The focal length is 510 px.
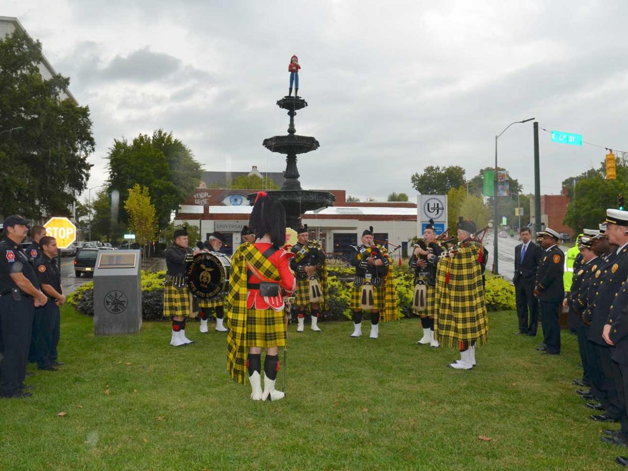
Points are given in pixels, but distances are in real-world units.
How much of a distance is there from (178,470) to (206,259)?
5.08 metres

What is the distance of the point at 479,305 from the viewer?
761cm

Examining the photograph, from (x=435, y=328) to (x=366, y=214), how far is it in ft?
144

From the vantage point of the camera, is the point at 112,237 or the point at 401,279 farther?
the point at 112,237

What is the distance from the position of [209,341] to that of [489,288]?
8130mm

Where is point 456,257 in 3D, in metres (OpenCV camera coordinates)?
(2.12, 0.33, 7.65)

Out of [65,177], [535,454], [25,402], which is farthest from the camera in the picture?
[65,177]

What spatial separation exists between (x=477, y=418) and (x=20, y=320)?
5389 millimetres

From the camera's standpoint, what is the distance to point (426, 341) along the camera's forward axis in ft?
31.2

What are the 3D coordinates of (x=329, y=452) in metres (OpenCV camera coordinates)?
(0.14, 1.93, 4.56)

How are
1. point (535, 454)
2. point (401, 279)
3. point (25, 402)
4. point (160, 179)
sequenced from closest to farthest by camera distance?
1. point (535, 454)
2. point (25, 402)
3. point (401, 279)
4. point (160, 179)

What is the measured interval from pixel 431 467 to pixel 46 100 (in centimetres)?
4241

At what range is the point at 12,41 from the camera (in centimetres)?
3738

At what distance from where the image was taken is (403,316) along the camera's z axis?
1264cm

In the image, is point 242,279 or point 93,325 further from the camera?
point 93,325

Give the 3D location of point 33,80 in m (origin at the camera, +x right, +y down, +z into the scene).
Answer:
(-21.04, -11.60, 38.05)

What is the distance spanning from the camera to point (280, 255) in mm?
5935

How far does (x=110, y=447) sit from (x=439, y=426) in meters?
3.17

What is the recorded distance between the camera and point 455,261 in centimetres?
766

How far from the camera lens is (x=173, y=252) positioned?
9.03m

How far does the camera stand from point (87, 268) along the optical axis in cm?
2697

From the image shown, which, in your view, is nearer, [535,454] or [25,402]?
[535,454]

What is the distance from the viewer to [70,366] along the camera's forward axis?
25.3 feet
